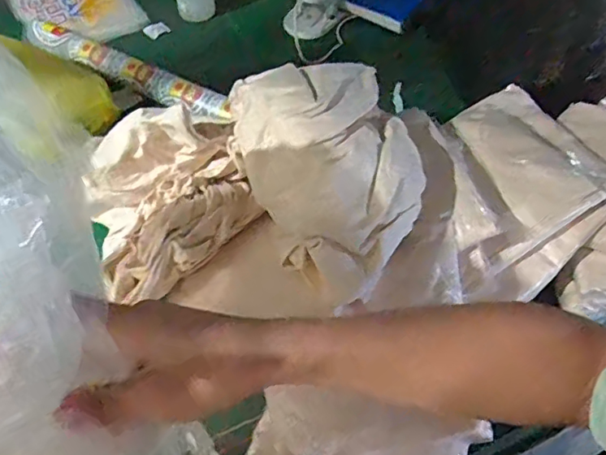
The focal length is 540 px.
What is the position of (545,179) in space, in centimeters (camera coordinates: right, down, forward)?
(26.8, -5.3, 59.8)

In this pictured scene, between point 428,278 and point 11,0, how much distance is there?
910 mm

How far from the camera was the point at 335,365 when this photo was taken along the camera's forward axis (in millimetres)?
311

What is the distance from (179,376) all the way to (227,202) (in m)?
0.30

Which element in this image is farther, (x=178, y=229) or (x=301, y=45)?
(x=301, y=45)

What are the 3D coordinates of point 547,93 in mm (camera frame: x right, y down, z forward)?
(368, -202, 816)

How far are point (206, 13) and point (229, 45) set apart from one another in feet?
0.35

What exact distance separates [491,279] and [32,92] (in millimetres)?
458

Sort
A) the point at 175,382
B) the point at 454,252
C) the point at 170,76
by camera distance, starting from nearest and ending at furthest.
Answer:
the point at 175,382 < the point at 454,252 < the point at 170,76

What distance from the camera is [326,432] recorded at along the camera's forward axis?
0.49 m

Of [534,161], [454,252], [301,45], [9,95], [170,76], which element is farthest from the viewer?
[301,45]

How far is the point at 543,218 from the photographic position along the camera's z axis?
1.928 ft

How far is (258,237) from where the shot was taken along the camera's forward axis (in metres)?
0.57

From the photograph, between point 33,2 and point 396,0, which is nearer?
point 33,2

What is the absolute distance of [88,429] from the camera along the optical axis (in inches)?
10.93

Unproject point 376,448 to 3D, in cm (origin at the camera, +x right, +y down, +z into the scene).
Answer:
(6.5, 19.5, 47.8)

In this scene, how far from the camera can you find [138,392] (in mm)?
287

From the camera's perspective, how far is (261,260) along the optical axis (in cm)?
55.3

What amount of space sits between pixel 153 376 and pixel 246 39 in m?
0.89

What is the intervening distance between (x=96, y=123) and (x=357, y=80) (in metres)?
0.38

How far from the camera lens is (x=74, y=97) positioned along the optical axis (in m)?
0.74

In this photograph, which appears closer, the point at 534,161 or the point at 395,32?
the point at 534,161

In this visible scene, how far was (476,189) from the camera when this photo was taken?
1.871 feet
